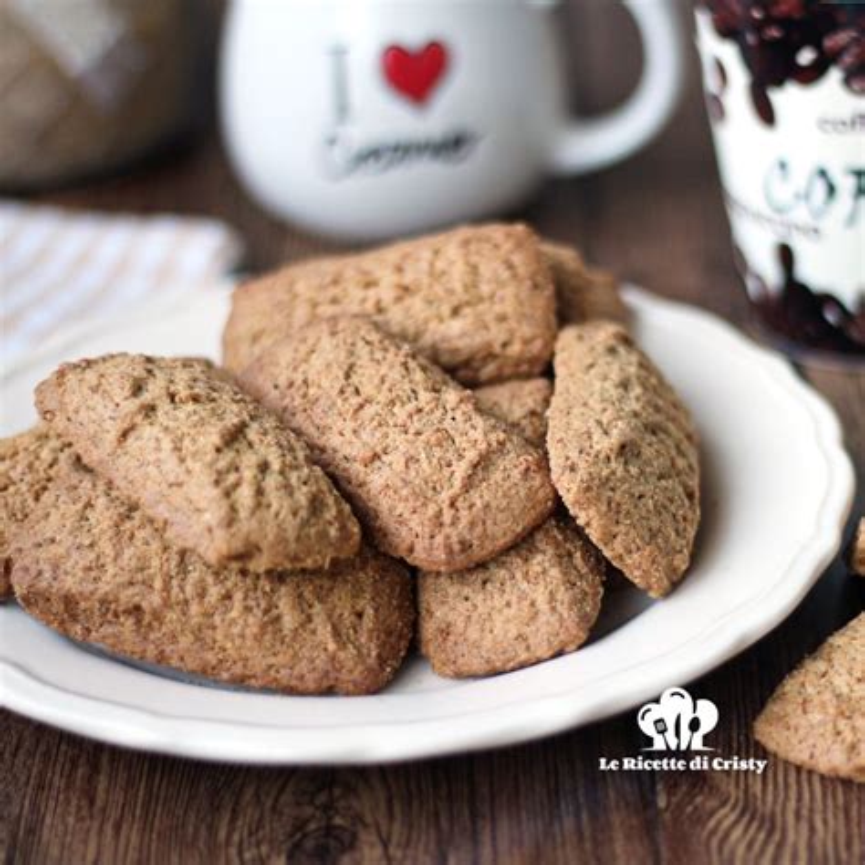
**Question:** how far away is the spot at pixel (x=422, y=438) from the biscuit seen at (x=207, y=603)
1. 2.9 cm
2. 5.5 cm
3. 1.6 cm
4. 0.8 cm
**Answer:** 2

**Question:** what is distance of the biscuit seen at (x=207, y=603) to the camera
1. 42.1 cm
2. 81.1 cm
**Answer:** 1

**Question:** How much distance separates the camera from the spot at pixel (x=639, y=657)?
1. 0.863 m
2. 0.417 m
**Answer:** 2

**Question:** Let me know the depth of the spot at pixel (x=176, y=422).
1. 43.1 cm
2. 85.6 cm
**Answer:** 1

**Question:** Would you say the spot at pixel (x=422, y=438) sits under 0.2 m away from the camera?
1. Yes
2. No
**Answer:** 2

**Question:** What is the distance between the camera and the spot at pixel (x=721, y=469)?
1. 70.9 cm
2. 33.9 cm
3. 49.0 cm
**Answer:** 3

